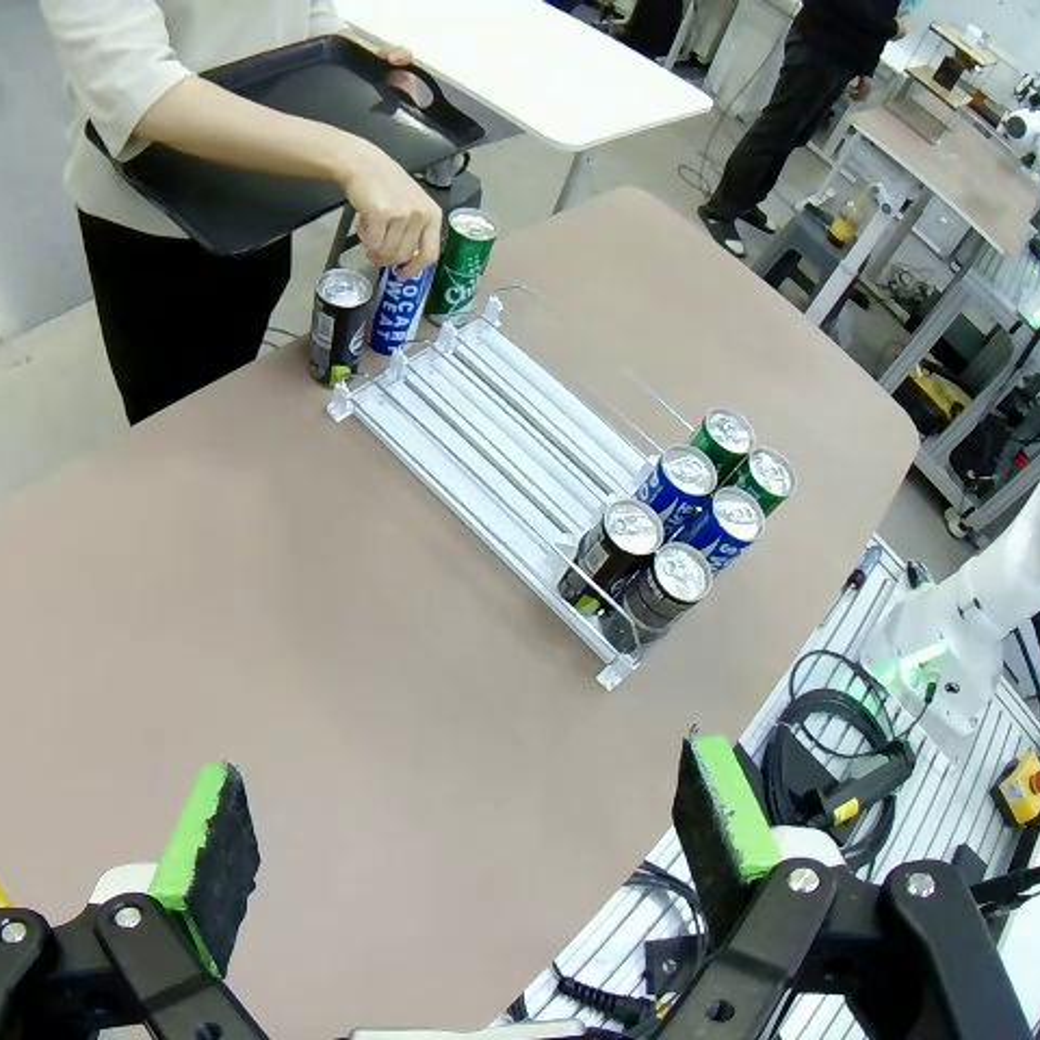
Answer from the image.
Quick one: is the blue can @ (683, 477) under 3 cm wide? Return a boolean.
false
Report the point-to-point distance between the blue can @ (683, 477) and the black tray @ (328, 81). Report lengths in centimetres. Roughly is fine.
64 cm
